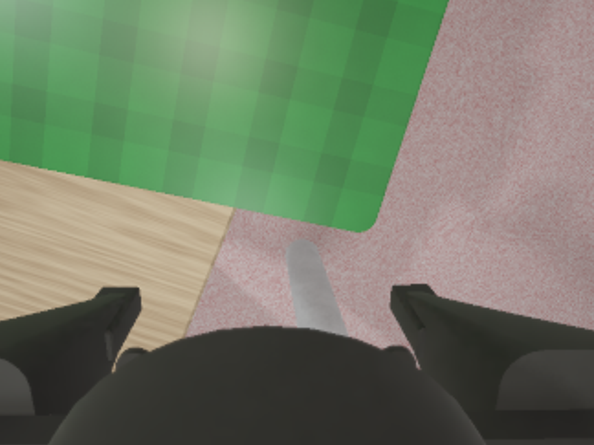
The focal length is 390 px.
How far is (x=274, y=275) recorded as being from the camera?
42.47 inches

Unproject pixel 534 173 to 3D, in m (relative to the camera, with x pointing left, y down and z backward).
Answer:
(-0.606, -0.131, -1.045)

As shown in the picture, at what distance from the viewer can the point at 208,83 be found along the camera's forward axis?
7.22 inches

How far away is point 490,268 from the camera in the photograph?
113.9 cm

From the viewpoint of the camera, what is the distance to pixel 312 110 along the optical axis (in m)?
0.194

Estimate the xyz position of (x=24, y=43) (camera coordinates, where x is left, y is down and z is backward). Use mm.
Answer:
(126, -83, -168)

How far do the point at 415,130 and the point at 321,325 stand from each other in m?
0.540

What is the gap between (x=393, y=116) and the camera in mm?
199

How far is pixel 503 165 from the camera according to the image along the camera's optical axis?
1.029 meters

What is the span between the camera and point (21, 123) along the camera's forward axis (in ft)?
0.593

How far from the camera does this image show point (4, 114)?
7.02 inches

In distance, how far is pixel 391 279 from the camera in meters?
1.120

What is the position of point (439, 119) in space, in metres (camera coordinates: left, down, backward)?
(-0.345, -0.252, -0.966)
